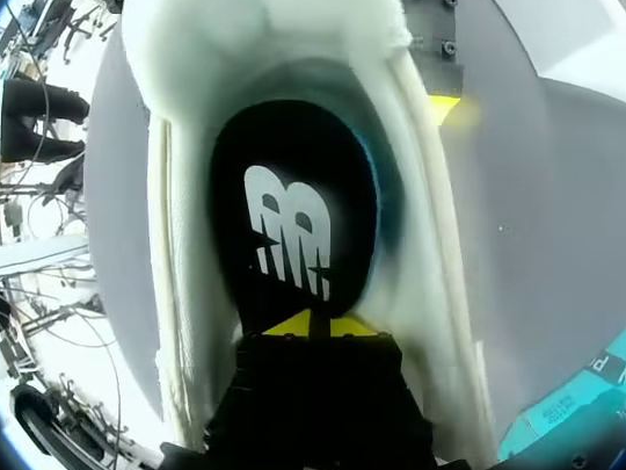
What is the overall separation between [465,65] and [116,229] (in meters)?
0.278

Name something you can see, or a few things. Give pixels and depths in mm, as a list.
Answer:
- black insole (297, 231): 114 mm

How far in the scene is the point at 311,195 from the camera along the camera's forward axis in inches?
4.38

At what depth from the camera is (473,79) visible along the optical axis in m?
0.106

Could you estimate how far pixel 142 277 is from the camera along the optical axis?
15.1cm

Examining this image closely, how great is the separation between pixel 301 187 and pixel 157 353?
18.6cm

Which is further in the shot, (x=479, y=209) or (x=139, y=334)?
(x=139, y=334)

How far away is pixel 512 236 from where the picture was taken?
11.6 centimetres

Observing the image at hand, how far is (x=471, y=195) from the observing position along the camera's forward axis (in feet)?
0.384

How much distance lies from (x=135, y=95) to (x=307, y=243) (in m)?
0.182

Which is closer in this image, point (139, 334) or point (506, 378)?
point (506, 378)

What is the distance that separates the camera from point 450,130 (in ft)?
0.372

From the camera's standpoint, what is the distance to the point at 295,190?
11.2cm

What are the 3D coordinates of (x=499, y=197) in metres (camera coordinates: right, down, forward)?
(0.111, -0.021, 0.115)

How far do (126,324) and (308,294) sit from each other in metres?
0.180

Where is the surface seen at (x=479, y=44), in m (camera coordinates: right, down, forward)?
(0.114, -0.130, 0.100)

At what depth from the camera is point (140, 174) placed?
14.0 centimetres
